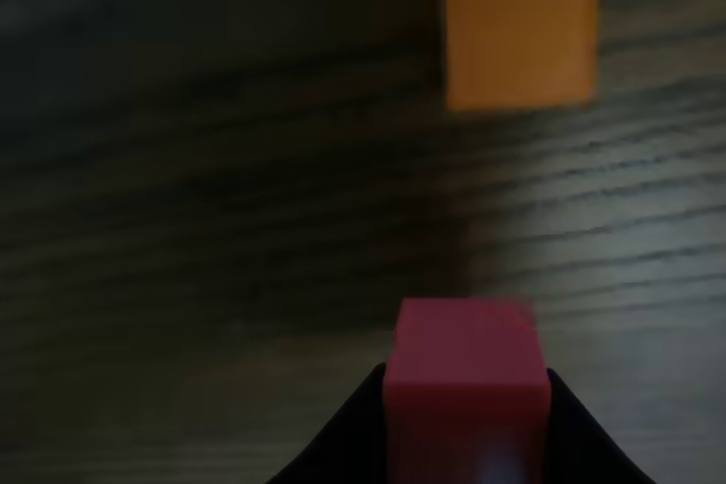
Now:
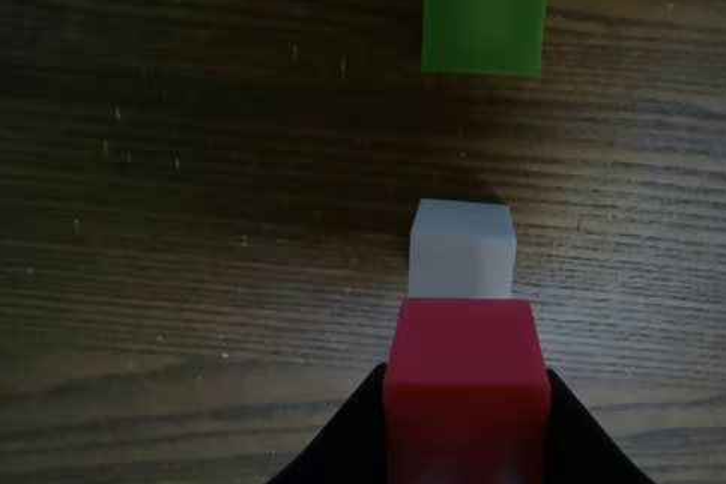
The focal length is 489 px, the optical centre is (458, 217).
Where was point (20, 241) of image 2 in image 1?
out of view
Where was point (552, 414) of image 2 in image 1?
on the gripper
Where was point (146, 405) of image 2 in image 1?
[36, 95]
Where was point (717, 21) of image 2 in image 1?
out of view
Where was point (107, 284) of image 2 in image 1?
out of view
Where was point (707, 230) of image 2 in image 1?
out of view
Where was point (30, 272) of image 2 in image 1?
out of view
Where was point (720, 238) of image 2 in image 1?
out of view
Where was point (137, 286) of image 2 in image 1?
out of view
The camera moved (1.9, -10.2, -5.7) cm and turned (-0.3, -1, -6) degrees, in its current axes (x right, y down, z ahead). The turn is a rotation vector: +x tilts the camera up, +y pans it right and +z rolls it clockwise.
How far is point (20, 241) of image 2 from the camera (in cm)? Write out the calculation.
Match in image 1: out of view, so can't triangulate
Depth ≈ 14.7 cm
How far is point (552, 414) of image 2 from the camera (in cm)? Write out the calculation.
Match in image 1: it moves with the camera, so can't triangulate
Depth ≈ 7.7 cm
